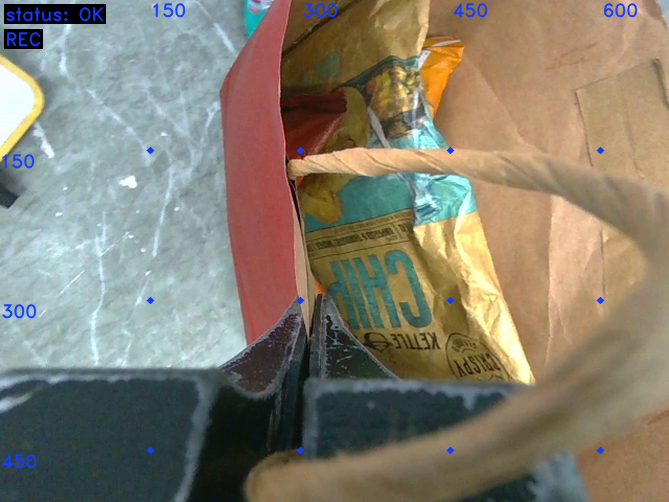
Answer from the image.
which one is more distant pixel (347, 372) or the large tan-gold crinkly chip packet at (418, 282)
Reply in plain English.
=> The large tan-gold crinkly chip packet at (418, 282) is further away.
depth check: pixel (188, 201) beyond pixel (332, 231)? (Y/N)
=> Y
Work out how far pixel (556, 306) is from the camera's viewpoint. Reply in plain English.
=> Approximately 234 mm.
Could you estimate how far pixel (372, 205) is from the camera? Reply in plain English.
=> Maybe 209 mm.
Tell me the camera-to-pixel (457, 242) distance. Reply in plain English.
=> It's 202 mm away.
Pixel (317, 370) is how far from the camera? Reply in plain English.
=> The camera is 81 mm from pixel (317, 370).
